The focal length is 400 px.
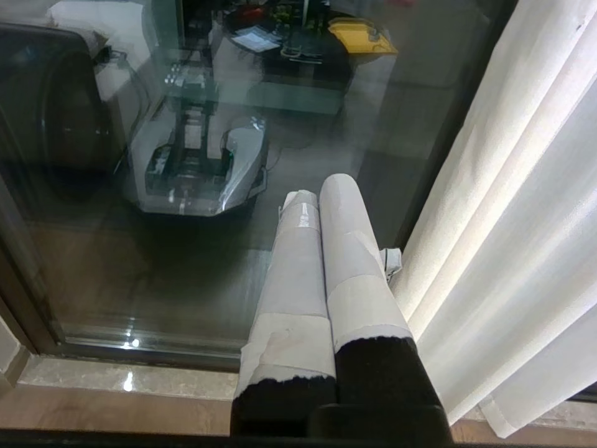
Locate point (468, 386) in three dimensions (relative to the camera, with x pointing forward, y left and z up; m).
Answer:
(0.829, -0.348, -0.333)

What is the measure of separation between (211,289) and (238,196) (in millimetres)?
292

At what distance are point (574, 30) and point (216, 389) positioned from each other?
103.2 cm

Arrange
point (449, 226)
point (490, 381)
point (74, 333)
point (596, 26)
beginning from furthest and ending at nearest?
point (74, 333) > point (490, 381) > point (449, 226) > point (596, 26)

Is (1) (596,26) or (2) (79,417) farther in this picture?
(2) (79,417)

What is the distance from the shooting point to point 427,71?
54.6 centimetres

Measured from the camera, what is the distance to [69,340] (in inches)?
41.41

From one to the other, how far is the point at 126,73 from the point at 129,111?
62mm

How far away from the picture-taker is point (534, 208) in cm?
52.6

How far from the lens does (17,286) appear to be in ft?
2.907

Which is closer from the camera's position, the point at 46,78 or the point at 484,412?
the point at 46,78

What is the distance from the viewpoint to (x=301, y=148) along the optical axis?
64.8 centimetres

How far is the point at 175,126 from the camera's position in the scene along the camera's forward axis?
633 mm

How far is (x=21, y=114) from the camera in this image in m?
0.625

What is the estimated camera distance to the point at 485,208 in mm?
527

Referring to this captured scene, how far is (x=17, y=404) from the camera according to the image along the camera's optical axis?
38.64 inches

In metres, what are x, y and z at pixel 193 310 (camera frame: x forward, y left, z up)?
(0.980, 0.261, -0.214)

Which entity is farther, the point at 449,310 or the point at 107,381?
the point at 107,381

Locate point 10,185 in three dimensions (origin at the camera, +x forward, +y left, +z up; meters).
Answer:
(0.720, 0.533, 0.072)

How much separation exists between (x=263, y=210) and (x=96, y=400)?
2.329 ft

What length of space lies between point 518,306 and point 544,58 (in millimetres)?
417

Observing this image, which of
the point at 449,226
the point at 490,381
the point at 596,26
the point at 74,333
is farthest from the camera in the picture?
the point at 74,333

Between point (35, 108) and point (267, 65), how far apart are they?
0.379 m
